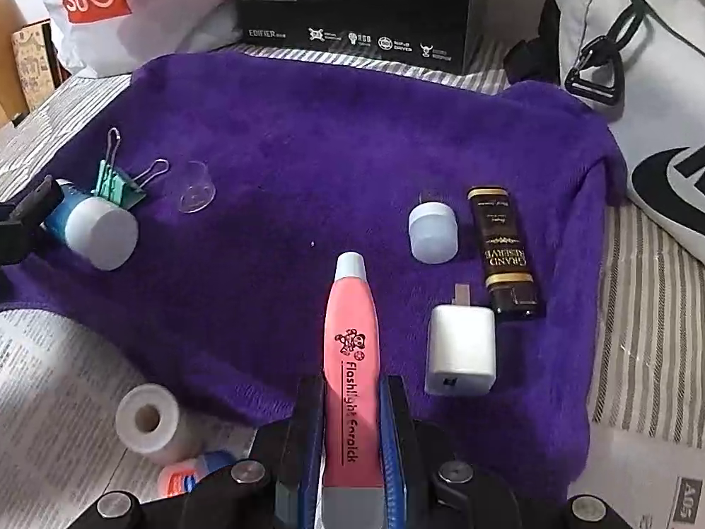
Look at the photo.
The way the dark brown lighter at x=505, y=253 must go, vertically in the frame, to land at the white charger at x=461, y=352 is down.
Horizontally in the image, the pink flashlight pen at x=351, y=363 is, relative to the dark brown lighter at x=505, y=253, to the left.
Left/right direction to push the dark brown lighter at x=505, y=253 to the white tape roll at x=148, y=421: left.
Since the white tape roll at x=148, y=421 won't move, the small white cap at x=433, y=232 must go to the left in the image to meet it.
The way the small white cap at x=433, y=232 must go, vertically in the frame, to land at the white tape roll at x=148, y=421 is down.
Relative to the white tape roll at x=148, y=421, the white charger at x=461, y=352 is on the right in the image.
The pink flashlight pen at x=351, y=363 is the target; the vertical direction the dark brown lighter at x=505, y=253 needs to travel in the image is down.
